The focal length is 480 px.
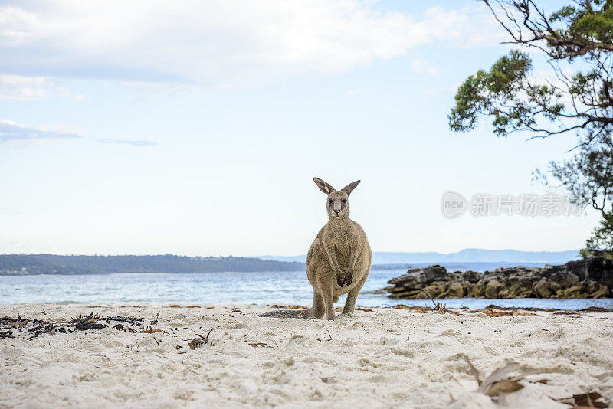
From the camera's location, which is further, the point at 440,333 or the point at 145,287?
the point at 145,287

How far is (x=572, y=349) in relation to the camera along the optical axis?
3.50 metres

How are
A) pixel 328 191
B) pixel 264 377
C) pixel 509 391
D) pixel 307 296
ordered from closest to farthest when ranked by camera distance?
pixel 509 391
pixel 264 377
pixel 328 191
pixel 307 296

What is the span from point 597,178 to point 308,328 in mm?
16310

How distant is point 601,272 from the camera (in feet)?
59.1

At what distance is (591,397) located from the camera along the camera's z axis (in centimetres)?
266

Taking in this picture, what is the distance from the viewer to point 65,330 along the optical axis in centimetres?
523

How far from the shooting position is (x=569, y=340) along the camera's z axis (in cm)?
396

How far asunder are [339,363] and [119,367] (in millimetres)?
1639

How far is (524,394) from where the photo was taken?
261 cm

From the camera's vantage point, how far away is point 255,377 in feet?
10.7

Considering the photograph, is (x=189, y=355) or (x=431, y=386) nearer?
(x=431, y=386)

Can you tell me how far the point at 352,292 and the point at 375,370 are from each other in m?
3.35

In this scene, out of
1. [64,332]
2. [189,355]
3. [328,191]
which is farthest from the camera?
[328,191]

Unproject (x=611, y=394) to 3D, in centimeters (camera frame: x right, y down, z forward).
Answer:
(171, 107, 272)

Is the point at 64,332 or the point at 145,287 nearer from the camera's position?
the point at 64,332

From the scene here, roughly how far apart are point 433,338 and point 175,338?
2.48m

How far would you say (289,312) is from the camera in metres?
6.83

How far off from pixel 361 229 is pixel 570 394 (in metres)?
4.09

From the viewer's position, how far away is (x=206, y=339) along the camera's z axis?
443 cm

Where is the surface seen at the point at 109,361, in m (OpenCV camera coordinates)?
(-1.54, 1.23, 3.79)

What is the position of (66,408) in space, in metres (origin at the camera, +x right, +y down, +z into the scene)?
(-1.36, 1.15, 2.73)

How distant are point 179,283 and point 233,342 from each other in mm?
40897
